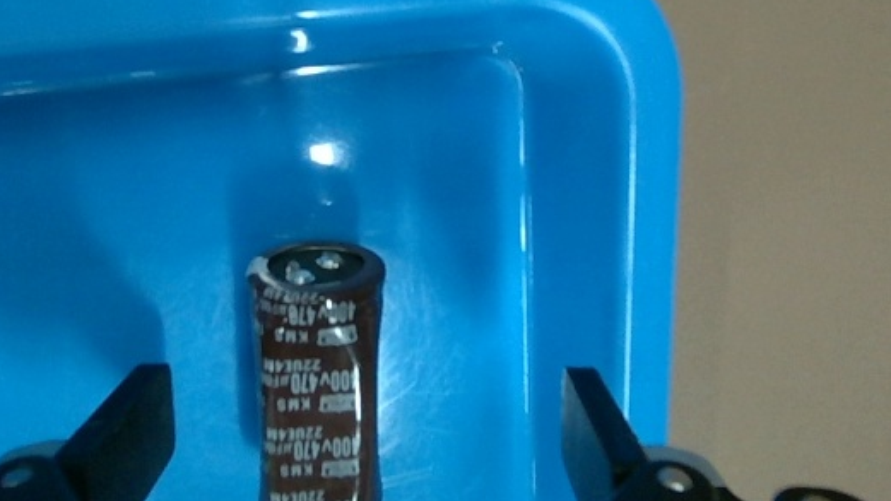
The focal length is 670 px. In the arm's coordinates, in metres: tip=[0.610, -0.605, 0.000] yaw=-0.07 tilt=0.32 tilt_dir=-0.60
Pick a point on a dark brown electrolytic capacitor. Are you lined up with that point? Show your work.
Dark brown electrolytic capacitor: at (313, 387)
Going straight down, the gripper lands at: (367, 405)
Offset right in the picture: about -0.015 m
Offset up in the picture: about 0.021 m
Picture right, in the arm's axes = (cos(yaw), sin(yaw)) = (cos(-0.07), sin(-0.07)) = (0.998, -0.070)
Picture up, in the arm's axes = (-sin(yaw), cos(yaw)) = (0.070, 0.998)
Move = offset right * picture right + offset up * picture up = -0.015 * (0.998, -0.070) + 0.021 * (0.070, 0.998) = (-0.013, 0.022) m
Target = tip + move = (0.610, -0.605) + (-0.013, 0.022) = (0.597, -0.583) m
Distance to move = sqrt((-0.013)^2 + 0.022^2) = 0.026 m
Lined up (within 0.02 m)? 0.026 >= 0.02, so no
